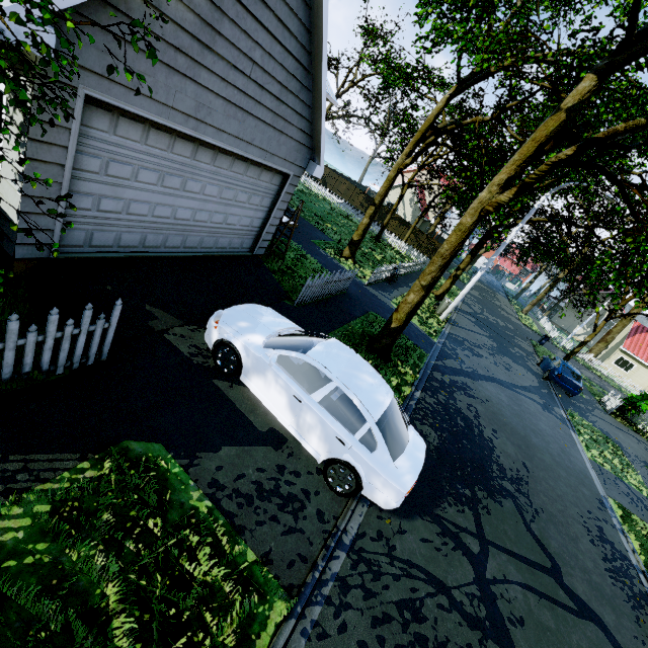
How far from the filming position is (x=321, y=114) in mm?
7520

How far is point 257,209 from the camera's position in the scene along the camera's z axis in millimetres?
8570

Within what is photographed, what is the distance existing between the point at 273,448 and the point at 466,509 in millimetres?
4294

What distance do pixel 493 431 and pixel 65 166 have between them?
38.9 ft

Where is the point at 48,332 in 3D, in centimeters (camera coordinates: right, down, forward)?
(-323, 10, 379)

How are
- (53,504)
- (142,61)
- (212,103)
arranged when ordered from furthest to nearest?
(212,103) > (142,61) > (53,504)

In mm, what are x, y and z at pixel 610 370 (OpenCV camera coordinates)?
(32857, 5292, 37219)

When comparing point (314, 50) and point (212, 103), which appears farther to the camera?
point (314, 50)

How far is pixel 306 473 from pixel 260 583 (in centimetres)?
165

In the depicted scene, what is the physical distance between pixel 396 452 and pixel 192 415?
126 inches

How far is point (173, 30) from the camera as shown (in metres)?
4.46

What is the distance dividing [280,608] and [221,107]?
7.47 meters

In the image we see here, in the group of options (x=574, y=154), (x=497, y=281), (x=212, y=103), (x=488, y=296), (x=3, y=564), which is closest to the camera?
(x=3, y=564)

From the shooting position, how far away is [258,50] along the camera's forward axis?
562cm

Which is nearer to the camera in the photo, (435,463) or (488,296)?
(435,463)

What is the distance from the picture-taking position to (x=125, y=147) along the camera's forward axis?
199 inches

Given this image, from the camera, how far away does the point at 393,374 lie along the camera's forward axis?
31.7ft

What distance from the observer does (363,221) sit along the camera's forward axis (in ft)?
52.7

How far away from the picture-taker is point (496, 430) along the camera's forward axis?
1028 cm

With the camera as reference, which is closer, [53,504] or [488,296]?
[53,504]

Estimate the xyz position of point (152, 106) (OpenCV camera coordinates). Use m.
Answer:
(-2.57, -3.25, 4.85)

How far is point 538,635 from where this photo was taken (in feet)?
16.6

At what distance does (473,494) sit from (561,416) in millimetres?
11536
